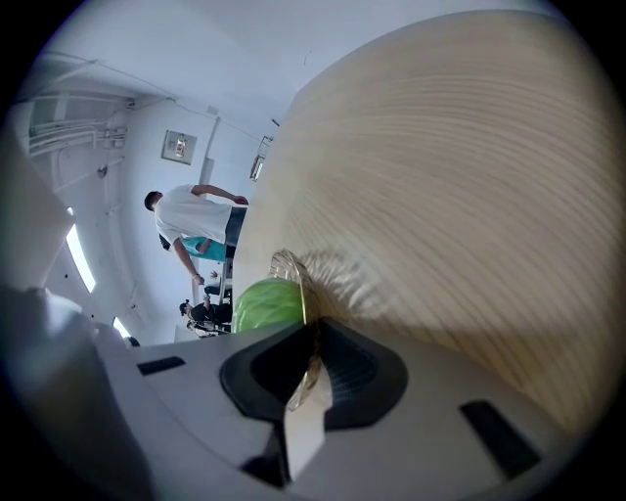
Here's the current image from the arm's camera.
In camera coordinates, the point at (183, 278) has a depth of 279.2 cm.
Looking through the camera, the point at (232, 236) is about 114.0 cm away.
The point at (424, 187) lies at roughly 7.9 cm from the camera.
Measured from the camera, the farther of the point at (192, 285) and the point at (420, 134) is the point at (192, 285).
The range from the camera to the point at (280, 217) is 28.2 cm.
The depth of the point at (299, 181) is 23.5 cm.
